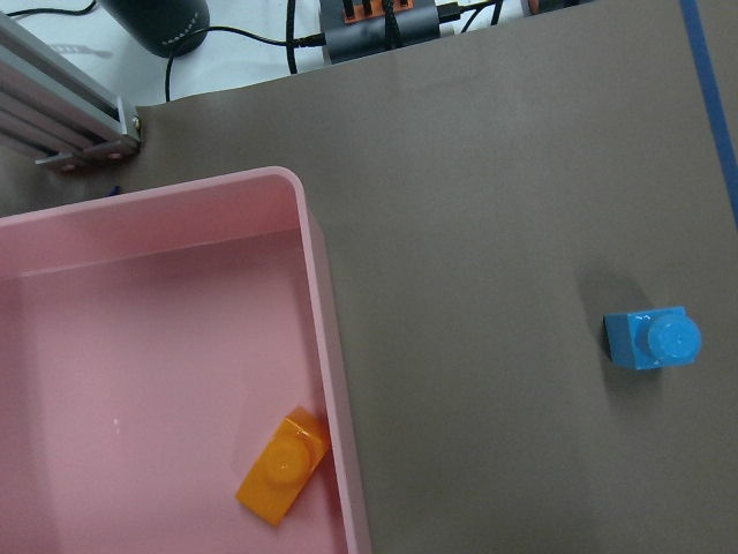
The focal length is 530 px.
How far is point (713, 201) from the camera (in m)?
0.333
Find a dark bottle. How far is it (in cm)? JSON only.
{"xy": [157, 23], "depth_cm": 44.0}
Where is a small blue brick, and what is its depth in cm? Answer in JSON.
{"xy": [649, 339], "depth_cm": 27.9}
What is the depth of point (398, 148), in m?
0.354
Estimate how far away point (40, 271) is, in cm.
36.6
